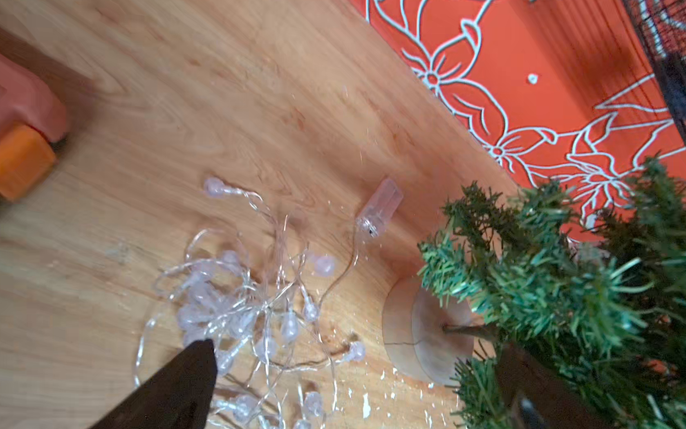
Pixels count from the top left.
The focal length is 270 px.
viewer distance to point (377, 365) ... 31 cm
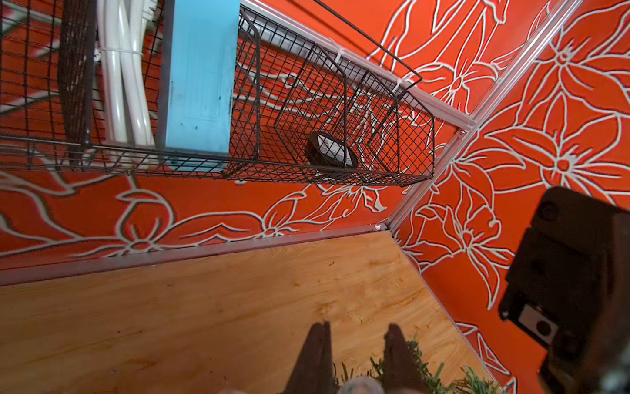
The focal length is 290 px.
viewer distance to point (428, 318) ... 72 cm
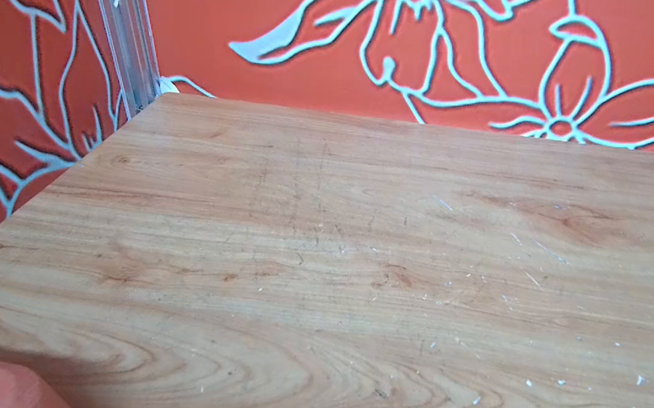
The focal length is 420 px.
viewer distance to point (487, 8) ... 44 cm
